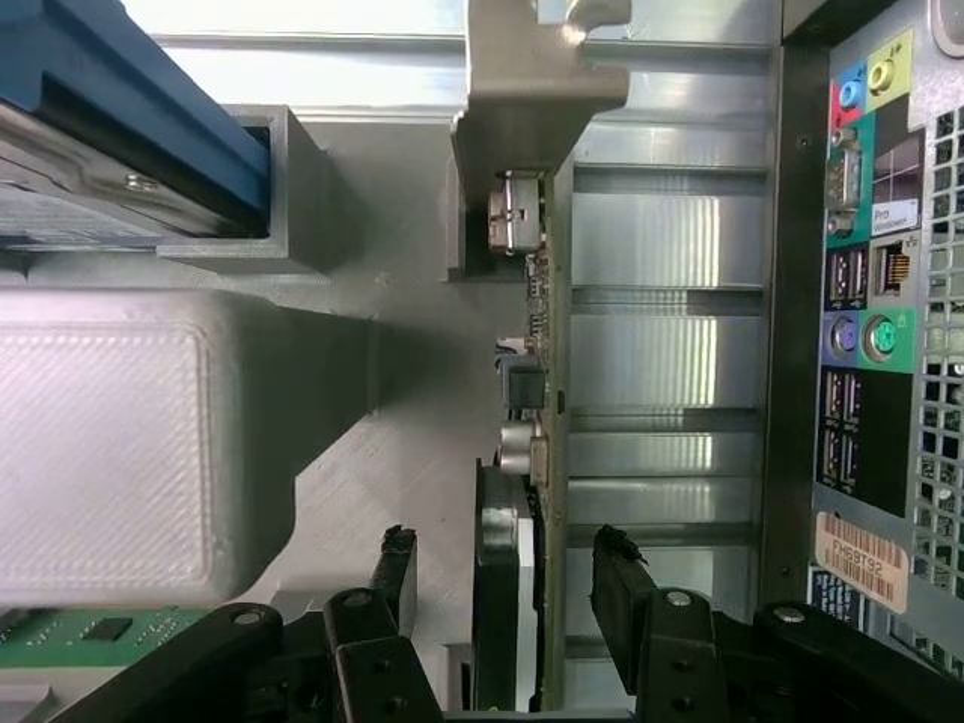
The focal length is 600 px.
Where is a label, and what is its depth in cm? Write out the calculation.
Position in the image: (896, 217)
Edge pixels: (873, 220), (917, 211)
Size in the image = sqrt((917 - 873)**2 + (220 - 211)**2) = 45 px
Real size ~ 1.2 cm
Depth = focal length * real size / size in the image = 600 * 1.2 / 45 = 16.0 cm
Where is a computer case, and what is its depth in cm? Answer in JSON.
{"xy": [794, 377], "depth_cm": 18.3}
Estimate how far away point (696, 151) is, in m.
0.20
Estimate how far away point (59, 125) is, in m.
0.08
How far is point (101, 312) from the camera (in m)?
0.05
